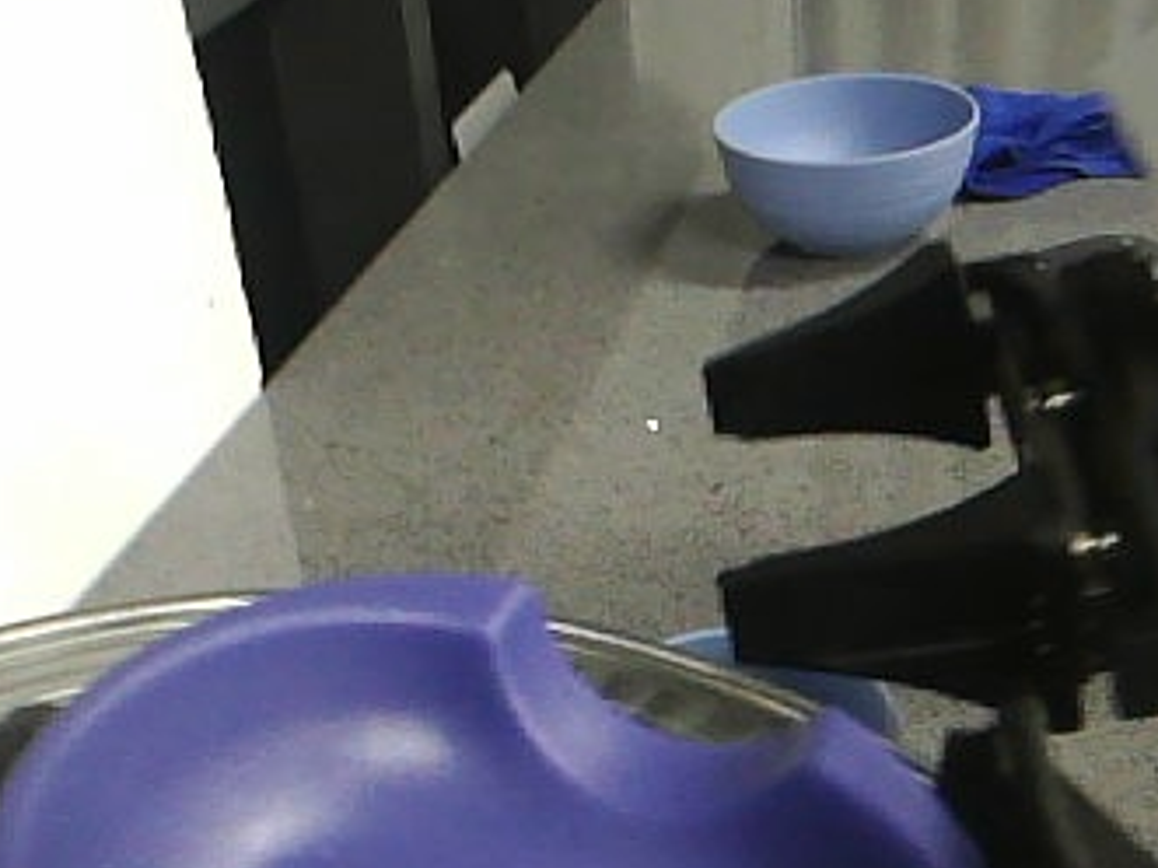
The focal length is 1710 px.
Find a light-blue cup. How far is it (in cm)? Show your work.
Location: (848, 183)
Edge pixels: (725, 164), (967, 164)
Span in pixels = 967 - 725 = 242 px
Physical span ≈ 12.8 cm
Distance = focal length × physical span / span in pixels = 1710 × 12.8 / 242 = 90.4 cm
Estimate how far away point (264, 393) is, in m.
0.899
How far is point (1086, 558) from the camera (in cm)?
35.2
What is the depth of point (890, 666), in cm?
37.5
